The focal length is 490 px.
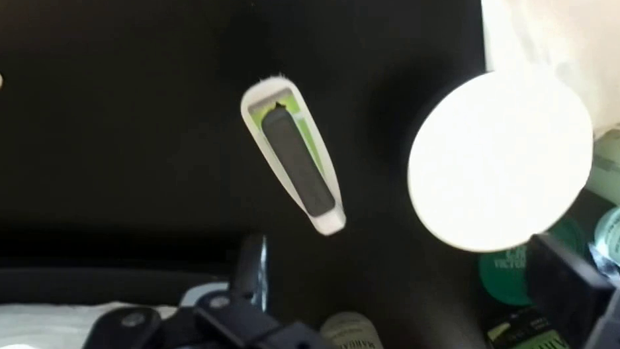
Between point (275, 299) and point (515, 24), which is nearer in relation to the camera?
point (515, 24)

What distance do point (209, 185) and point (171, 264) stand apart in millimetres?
60

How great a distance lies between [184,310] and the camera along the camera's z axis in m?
0.119

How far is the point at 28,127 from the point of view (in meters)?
0.315

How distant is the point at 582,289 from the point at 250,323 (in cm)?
8.8

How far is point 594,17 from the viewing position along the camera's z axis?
32.1cm

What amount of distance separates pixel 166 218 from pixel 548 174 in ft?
0.827

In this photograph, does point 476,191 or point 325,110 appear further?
point 325,110

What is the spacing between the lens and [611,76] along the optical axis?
1.091ft

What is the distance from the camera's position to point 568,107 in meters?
0.275

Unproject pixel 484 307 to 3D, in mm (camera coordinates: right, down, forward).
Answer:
(146, 111, 402)

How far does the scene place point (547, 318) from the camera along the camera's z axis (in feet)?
0.480

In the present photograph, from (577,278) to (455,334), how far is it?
0.303 metres

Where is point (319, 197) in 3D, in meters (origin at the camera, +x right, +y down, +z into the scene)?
(0.006, 0.013, 0.280)

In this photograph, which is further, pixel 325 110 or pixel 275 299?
pixel 275 299

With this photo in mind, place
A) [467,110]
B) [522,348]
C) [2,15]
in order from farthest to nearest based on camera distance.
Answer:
[522,348] > [2,15] > [467,110]

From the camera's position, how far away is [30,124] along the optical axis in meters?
0.314

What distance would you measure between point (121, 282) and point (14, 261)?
6.9cm

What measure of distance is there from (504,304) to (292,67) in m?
0.262

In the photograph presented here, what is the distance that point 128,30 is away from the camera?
0.304 metres

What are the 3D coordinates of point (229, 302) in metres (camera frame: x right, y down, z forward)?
(-0.019, 0.030, 0.113)

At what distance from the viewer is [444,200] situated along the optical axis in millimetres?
286

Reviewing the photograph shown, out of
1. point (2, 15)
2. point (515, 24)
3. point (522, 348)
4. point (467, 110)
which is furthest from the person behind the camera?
point (522, 348)
